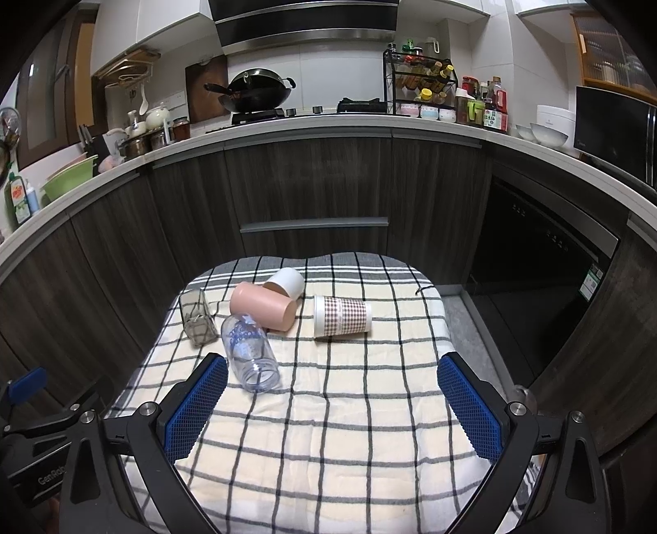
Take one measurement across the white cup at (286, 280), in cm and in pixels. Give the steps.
Actual size ≈ 6.5 cm
Edges: (273, 275), (303, 288)
Size in pixels = sqrt((303 - 273)^2 + (288 - 275)^2) = 33 px
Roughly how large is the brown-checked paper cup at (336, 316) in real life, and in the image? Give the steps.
Actual size ≈ 9.4 cm
Edges: (314, 316), (371, 316)
Size in pixels = 371 - 314 = 57 px
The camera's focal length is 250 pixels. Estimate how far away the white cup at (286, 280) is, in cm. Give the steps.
Distance from the camera = focal length * actual size / size in pixels = 250 * 6.5 / 33 = 49.2 cm
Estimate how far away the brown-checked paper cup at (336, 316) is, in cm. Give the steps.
Distance from the camera = focal length * actual size / size in pixels = 250 * 9.4 / 57 = 41.2 cm
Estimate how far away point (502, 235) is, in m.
0.760
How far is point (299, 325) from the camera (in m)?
0.459
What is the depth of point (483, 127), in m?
0.777
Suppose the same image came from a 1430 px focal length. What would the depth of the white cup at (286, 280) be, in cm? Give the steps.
Distance from the camera = focal length * actual size / size in pixels = 1430 * 6.5 / 33 = 281.7 cm
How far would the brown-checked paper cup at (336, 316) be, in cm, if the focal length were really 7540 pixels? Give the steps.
Distance from the camera = focal length * actual size / size in pixels = 7540 * 9.4 / 57 = 1243.4 cm
